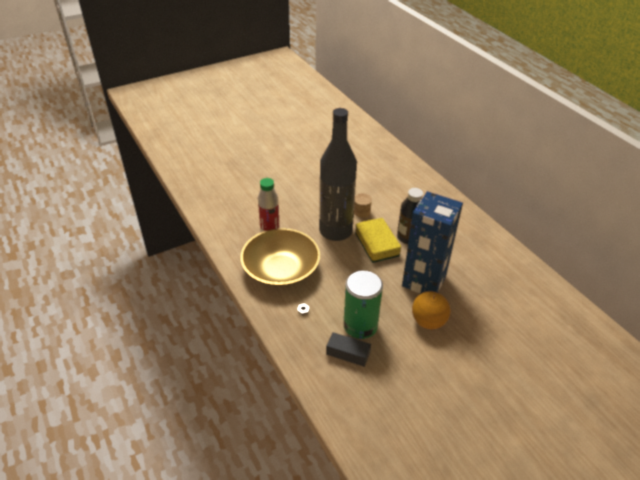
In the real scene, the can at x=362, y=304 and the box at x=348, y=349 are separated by 89 millimeters, point to point.
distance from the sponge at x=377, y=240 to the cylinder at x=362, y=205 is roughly 112 millimeters
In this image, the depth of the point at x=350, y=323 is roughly 1065 millimeters.
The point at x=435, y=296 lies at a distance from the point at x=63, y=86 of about 2832 millimeters.
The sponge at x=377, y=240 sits 1243 millimeters from the camera.
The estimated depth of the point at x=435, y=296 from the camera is 1082 millimeters.
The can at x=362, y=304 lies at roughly 1017 millimeters from the camera.
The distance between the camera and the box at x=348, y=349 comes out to 1038 millimeters.
